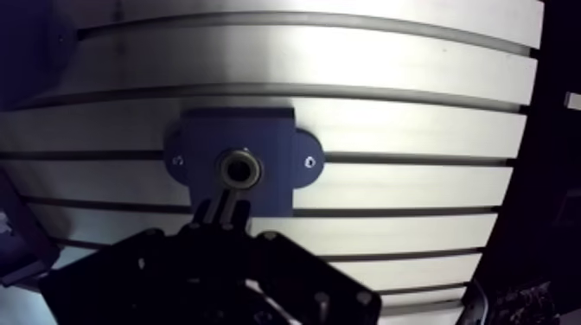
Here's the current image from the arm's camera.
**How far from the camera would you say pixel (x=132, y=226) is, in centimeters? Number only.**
28

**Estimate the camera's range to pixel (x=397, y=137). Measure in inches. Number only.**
9

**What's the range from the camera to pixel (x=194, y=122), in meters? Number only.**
0.21

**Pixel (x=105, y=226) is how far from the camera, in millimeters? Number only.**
277

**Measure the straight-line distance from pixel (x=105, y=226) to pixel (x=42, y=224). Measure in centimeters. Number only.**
9

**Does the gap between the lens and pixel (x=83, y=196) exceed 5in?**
Yes.

